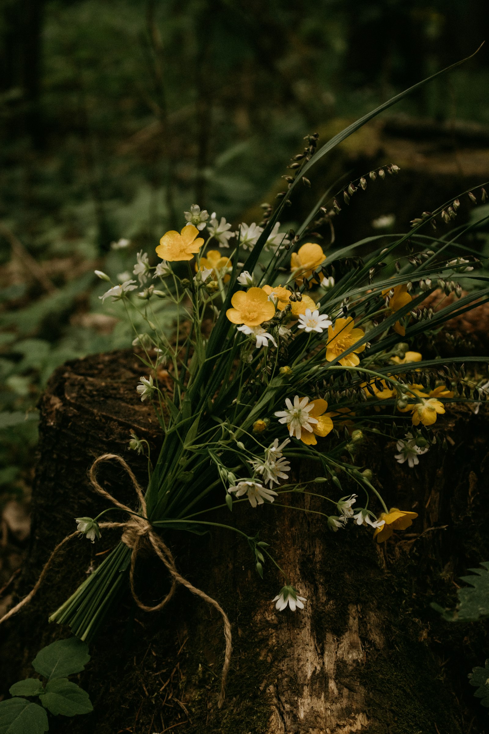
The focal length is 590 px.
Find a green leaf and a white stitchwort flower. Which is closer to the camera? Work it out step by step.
Green leaf: pixel (61, 658), depth ≈ 30.9 cm
White stitchwort flower: pixel (254, 492), depth ≈ 27.3 cm
Depths: 27.3 < 30.9
Answer: white stitchwort flower
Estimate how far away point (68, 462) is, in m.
0.366
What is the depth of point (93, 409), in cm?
36.1
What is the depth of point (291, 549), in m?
0.315
